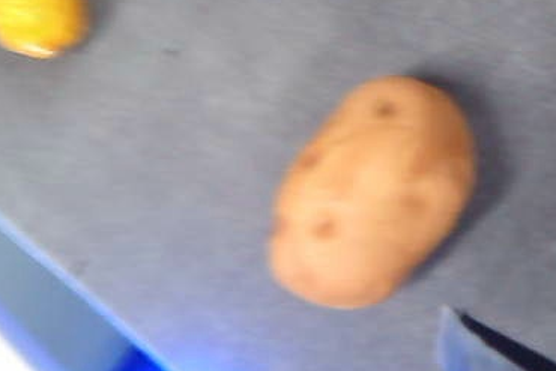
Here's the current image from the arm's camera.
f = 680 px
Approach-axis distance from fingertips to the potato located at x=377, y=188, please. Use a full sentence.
In the gripper's forward direction, the gap from the tips to the potato located at x=377, y=188 measures 10.4 cm.
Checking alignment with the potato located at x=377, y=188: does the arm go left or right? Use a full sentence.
Compared with the jaws, the potato located at x=377, y=188 is off to the right.
